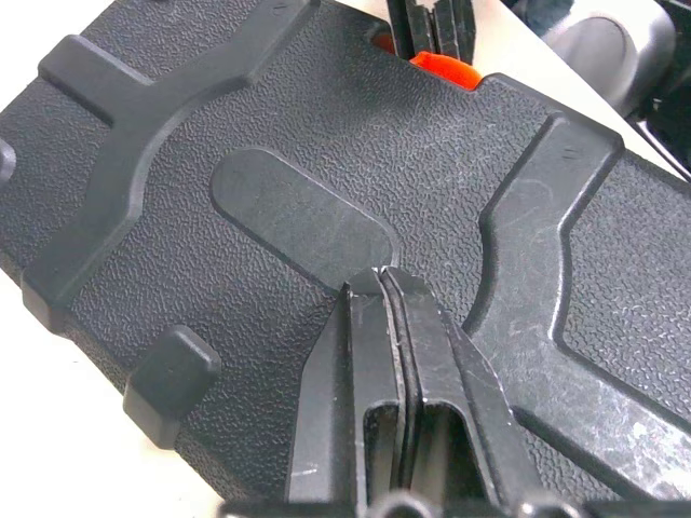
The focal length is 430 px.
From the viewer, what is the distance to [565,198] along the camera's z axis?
0.12 metres

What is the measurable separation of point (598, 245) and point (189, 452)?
0.403ft

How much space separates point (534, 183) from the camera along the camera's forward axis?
0.12m

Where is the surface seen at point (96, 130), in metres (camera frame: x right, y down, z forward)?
(-0.086, -0.046, 0.147)

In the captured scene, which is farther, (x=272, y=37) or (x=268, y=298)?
(x=272, y=37)

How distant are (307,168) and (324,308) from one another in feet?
0.14

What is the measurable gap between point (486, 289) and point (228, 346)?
70 millimetres

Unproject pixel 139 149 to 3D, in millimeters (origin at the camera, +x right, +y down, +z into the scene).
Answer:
(-68, -37, 140)

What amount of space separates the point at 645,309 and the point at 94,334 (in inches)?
6.10

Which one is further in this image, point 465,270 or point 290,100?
point 290,100

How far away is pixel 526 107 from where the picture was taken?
0.13 metres

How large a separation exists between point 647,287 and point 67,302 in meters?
0.17

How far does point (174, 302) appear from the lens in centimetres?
12.3

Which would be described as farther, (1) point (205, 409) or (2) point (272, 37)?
(2) point (272, 37)

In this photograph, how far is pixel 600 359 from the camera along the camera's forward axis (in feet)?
0.34

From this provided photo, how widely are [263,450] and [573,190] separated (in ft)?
0.36

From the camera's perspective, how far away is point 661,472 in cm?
9.2

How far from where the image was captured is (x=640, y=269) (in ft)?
0.36

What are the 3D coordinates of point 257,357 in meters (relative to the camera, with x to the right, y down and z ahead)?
(-0.023, 0.025, 0.113)

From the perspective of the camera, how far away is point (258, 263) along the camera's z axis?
4.77 inches

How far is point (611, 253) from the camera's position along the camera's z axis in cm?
11.3
